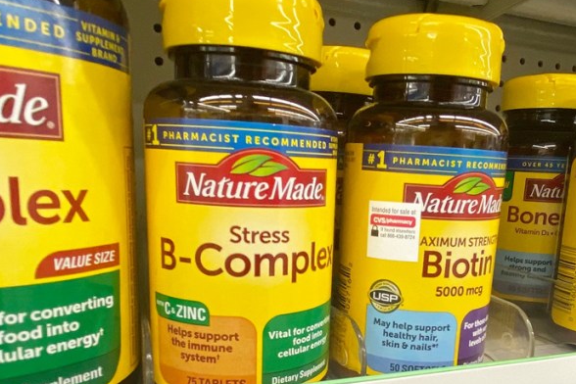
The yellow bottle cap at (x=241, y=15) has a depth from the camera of 0.192 m.
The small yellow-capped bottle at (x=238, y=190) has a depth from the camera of 0.194 m.
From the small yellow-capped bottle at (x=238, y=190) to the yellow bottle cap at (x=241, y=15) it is 0.047 m.
